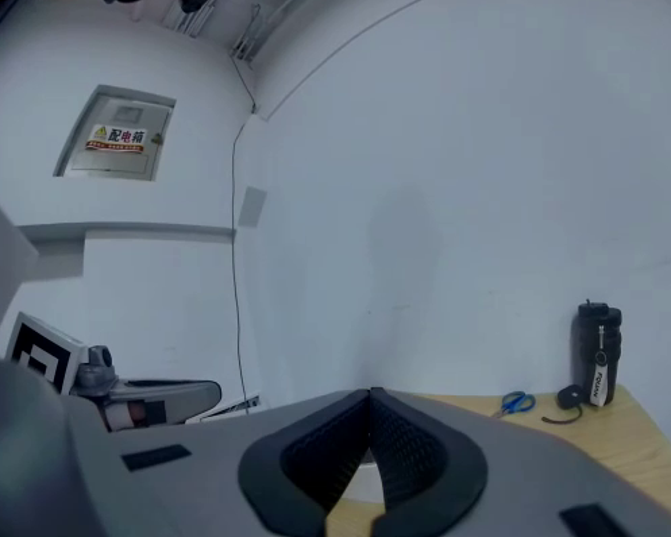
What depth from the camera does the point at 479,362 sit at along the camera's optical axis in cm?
35.6

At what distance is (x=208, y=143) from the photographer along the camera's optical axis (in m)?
0.921

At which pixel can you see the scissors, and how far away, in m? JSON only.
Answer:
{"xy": [515, 404], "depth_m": 0.257}

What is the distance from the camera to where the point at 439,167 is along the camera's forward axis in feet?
1.427

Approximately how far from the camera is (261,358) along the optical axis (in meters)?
0.885

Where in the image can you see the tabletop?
[639,462]

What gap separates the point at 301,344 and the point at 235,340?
1.064 feet

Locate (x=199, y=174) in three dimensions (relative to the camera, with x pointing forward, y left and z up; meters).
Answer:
(0.863, 0.643, 0.441)

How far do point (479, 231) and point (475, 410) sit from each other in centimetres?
39.3

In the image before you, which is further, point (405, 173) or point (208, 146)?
point (208, 146)

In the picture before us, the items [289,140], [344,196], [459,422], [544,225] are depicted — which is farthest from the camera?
[289,140]

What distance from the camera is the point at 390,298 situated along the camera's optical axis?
0.519m

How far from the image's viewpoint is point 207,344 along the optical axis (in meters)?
0.769

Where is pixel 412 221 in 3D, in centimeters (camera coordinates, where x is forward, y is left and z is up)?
(48.3, -18.9, 12.0)

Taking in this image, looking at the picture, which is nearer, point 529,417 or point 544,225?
point 529,417

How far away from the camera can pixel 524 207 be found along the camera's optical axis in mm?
308

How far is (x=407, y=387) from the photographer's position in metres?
0.476

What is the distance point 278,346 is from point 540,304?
37.31 inches

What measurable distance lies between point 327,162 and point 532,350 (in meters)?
0.806

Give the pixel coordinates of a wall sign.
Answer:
(126, 136)

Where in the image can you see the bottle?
(598, 355)
